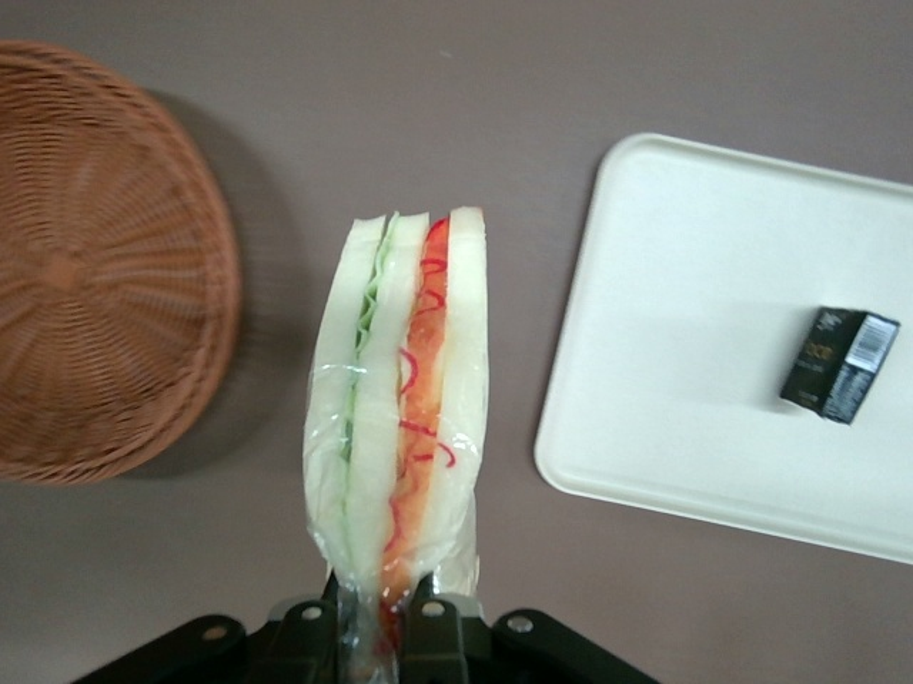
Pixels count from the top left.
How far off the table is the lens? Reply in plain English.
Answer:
It's 408 millimeters up.
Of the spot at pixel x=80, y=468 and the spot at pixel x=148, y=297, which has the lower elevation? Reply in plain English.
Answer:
It's the spot at pixel x=148, y=297.
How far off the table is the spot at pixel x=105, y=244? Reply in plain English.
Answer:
Its height is 17 millimeters.
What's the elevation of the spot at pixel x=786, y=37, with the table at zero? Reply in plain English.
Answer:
Its height is 0 millimeters.
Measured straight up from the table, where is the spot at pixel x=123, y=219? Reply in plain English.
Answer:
Its height is 17 millimeters.
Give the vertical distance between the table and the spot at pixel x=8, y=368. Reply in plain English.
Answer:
It's 15 millimeters up.
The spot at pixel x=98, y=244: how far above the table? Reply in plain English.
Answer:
It's 17 millimeters up.
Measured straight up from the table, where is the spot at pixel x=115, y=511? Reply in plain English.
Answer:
Its height is 0 millimeters.
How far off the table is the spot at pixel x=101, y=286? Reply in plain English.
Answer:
Its height is 16 millimeters.
